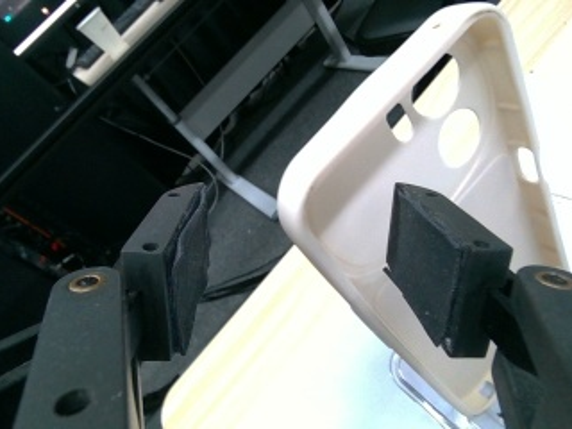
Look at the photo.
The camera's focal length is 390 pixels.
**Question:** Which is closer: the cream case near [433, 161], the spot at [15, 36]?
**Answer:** The cream case near [433, 161].

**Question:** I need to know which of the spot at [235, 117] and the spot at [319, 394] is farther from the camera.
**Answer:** The spot at [235, 117].

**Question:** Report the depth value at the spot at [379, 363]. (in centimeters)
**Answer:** Approx. 23.3 centimeters.

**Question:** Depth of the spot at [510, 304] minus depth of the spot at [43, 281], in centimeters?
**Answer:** Approx. -125.4 centimeters.

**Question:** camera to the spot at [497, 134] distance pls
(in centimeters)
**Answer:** Approx. 13.3 centimeters.

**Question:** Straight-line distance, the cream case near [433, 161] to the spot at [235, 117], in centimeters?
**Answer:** Approx. 200.2 centimeters.

